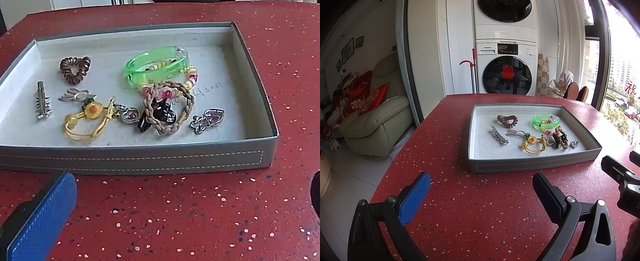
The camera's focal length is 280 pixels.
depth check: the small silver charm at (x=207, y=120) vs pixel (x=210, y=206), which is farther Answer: The small silver charm at (x=207, y=120).
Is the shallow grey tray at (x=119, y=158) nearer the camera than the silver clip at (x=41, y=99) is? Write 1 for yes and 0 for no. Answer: 1
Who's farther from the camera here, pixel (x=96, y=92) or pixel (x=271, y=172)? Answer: Pixel (x=96, y=92).
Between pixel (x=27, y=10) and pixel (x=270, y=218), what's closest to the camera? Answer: Pixel (x=270, y=218).
